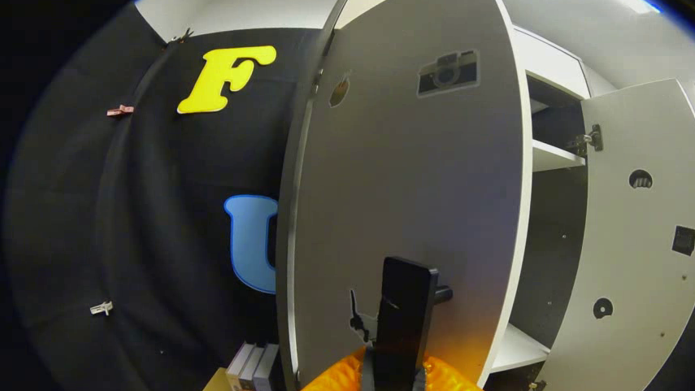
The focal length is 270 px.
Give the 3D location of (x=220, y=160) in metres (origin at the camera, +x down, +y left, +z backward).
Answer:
(-0.107, 0.313, -0.586)

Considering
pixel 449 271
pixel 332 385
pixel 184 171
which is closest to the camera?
pixel 332 385

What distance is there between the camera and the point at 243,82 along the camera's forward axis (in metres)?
0.603

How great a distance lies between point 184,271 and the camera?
22.29 inches

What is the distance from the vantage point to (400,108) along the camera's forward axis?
16.2 cm

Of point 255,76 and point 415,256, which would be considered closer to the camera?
point 415,256

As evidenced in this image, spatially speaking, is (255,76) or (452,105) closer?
(452,105)

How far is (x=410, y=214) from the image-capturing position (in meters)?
0.144

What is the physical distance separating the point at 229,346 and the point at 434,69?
2.617 feet

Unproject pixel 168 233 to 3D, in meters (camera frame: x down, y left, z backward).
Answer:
(0.088, 0.481, -0.568)

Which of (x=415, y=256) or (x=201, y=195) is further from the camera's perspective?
(x=201, y=195)

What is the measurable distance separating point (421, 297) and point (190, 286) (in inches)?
27.23

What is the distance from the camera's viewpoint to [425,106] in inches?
5.72

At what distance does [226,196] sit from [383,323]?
578mm

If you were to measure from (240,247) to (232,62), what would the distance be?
0.578m

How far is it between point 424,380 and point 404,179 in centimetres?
12.2

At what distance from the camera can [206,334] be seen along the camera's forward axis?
21.89 inches

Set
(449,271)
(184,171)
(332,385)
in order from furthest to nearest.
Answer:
1. (184,171)
2. (449,271)
3. (332,385)

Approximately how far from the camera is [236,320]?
0.570m

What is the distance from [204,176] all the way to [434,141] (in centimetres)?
59.7

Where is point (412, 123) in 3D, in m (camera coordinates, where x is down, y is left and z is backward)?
(-0.051, -0.038, -0.152)

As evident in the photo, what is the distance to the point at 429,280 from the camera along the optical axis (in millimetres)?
90

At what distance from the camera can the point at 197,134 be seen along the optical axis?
57.6cm
